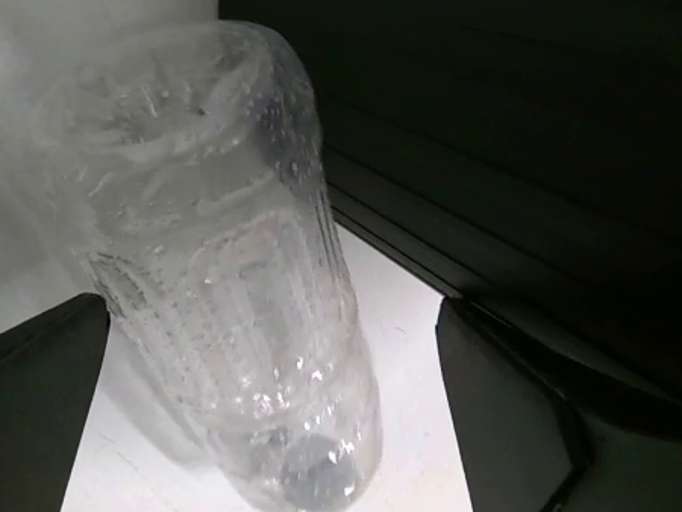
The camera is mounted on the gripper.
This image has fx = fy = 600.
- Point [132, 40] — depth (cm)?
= 14.7
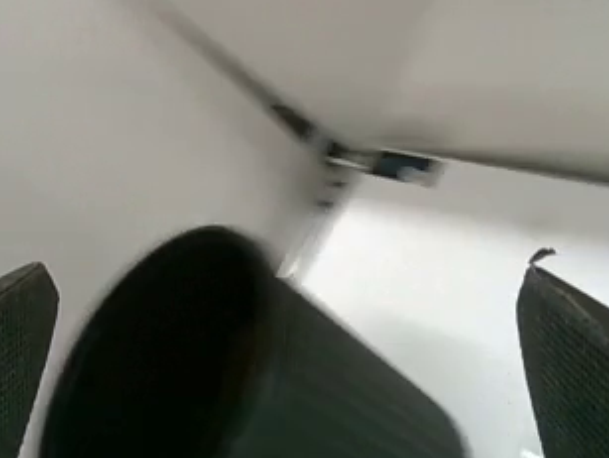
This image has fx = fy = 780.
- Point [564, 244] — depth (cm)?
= 68.4
